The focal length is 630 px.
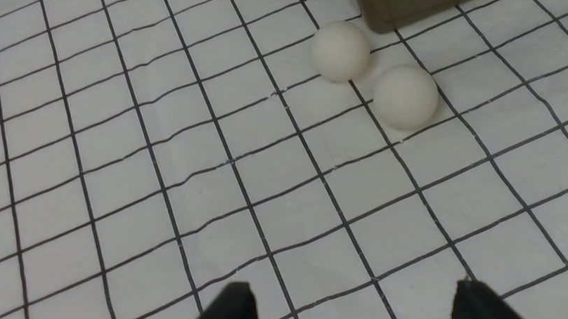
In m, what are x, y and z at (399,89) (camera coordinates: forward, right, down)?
(0.385, 0.071, -0.043)

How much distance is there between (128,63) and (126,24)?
4.4cm

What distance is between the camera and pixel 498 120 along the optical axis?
39.0 centimetres

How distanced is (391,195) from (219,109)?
142 mm

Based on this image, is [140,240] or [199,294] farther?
[140,240]

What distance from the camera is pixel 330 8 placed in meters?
0.481

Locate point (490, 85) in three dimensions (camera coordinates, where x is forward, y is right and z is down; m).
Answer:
(0.407, 0.135, -0.049)

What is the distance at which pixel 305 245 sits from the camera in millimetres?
372

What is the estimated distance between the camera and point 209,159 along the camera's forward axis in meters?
0.424

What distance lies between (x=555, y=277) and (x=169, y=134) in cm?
26.4

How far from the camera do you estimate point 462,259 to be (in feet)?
1.133

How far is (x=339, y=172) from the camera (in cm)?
39.5

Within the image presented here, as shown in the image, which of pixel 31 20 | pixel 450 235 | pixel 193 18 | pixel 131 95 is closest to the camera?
pixel 450 235

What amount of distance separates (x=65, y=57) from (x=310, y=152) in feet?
0.738

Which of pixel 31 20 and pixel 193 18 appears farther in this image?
pixel 31 20

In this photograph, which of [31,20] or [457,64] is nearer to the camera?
[457,64]

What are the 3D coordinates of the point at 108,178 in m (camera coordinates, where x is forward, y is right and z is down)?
(0.434, -0.116, 0.013)

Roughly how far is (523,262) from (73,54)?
1.206 feet

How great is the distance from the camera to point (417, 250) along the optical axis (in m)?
0.354

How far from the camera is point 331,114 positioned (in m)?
0.422

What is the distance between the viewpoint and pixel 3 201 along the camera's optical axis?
442 mm

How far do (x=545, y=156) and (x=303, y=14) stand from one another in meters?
0.212

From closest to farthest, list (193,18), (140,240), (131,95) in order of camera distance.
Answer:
(140,240), (131,95), (193,18)
